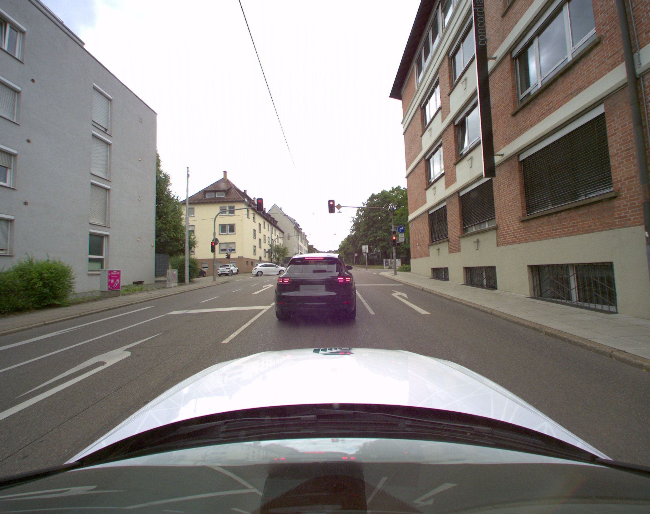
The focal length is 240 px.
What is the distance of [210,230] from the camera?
124ft

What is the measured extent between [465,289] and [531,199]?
3.91 metres

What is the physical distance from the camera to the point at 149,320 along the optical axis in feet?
22.4

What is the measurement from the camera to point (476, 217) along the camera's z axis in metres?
11.0

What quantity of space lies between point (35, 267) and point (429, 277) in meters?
18.5

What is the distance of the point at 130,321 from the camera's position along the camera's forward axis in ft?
22.2

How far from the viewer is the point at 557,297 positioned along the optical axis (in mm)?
7319

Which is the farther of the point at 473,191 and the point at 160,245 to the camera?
the point at 160,245

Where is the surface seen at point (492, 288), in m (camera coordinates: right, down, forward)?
(6.61, 1.31, 9.83)

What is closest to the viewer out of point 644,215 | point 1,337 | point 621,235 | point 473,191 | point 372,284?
point 644,215

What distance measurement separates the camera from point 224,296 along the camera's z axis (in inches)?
430

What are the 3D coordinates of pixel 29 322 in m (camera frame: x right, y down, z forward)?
(-8.63, 1.89, 7.00)

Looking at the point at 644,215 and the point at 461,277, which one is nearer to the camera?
the point at 644,215

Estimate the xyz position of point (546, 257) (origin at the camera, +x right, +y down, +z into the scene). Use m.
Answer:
(6.49, 0.05, 7.29)

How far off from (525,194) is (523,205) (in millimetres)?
367

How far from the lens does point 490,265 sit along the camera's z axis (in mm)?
9892

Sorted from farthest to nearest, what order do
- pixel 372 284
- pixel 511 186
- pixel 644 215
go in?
pixel 372 284, pixel 511 186, pixel 644 215

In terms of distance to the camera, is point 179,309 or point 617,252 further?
point 179,309

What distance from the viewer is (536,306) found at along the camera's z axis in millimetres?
6476

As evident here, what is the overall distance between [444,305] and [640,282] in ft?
13.1

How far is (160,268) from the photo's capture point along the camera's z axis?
1871 centimetres

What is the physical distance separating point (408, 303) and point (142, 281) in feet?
58.0

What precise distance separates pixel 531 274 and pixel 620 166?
143 inches
